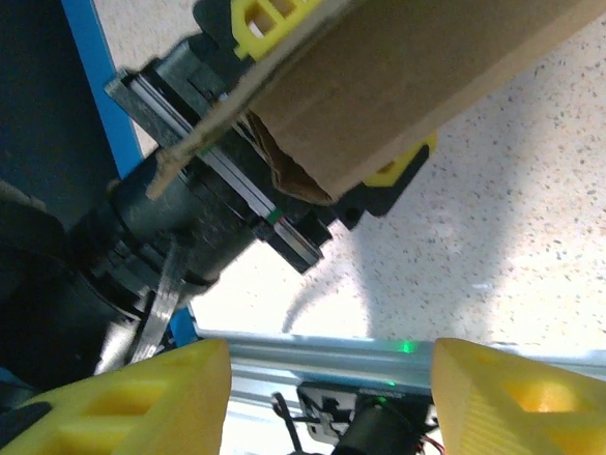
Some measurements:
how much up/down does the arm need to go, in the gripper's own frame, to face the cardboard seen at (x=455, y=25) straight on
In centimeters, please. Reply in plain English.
Viewed through the wrist-mounted camera, the cardboard seen at (x=455, y=25) is displaced vertically from the gripper's boresight by 6.9 cm up.
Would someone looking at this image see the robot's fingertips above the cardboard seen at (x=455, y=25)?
No.
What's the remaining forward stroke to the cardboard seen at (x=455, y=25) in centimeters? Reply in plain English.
Moving straight along its axis, the tool tip reaches the level of the cardboard seen at (x=455, y=25) after 4.1 cm.
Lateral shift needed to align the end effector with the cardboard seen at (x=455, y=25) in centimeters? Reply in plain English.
Taken left-right from the claw, the cardboard seen at (x=455, y=25) is located 3.1 cm right.
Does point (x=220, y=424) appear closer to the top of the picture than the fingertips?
No.
